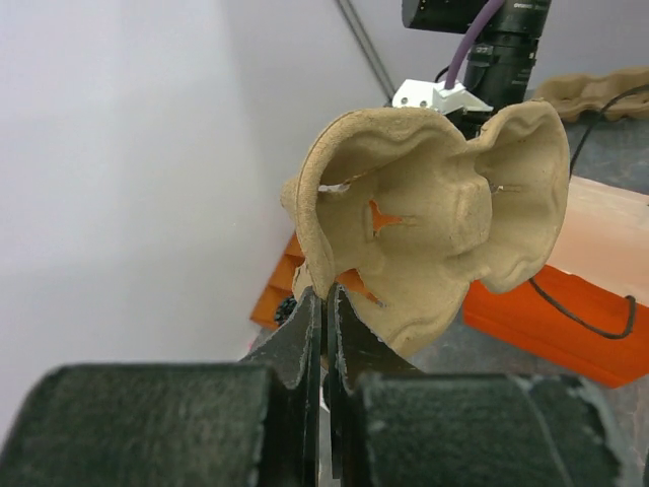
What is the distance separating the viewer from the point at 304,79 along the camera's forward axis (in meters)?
0.927

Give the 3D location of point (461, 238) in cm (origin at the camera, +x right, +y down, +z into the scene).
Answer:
(6.3, -0.3, 19.0)

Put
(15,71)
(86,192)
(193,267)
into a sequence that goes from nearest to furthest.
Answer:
(15,71)
(86,192)
(193,267)

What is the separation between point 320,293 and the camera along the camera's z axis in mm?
132

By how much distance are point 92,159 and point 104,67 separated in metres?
0.147

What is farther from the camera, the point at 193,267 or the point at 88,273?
the point at 193,267

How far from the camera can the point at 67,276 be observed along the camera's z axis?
2.057ft

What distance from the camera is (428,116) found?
15.0 cm

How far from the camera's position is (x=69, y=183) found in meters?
0.612

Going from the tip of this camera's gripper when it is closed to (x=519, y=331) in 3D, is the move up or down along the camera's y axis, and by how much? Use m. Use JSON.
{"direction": "down", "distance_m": 0.099}

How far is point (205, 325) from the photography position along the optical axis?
0.826m

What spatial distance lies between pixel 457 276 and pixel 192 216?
66.6 centimetres

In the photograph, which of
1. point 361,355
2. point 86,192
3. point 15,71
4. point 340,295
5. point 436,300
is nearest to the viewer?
point 361,355

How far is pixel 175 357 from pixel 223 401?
2.749 feet

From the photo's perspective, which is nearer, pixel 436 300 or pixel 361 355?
pixel 361 355

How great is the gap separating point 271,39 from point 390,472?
0.943 metres

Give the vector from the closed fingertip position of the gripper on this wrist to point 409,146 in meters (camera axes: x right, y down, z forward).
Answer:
(0.032, -0.056, 0.004)

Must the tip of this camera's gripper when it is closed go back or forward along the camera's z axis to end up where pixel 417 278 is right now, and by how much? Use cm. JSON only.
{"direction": "forward", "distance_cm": 4.8}

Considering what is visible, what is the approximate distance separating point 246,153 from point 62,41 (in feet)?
1.175

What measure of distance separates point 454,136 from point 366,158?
0.044m

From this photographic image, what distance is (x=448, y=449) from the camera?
0.030 meters

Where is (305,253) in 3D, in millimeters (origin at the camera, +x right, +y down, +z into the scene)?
(-8, 3, 133)

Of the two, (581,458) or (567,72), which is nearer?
(581,458)

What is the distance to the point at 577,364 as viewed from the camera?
525mm

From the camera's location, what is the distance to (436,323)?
0.183 m

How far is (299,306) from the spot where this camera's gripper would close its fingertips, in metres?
0.031

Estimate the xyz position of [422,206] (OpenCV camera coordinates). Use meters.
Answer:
(0.044, -0.018, 0.191)
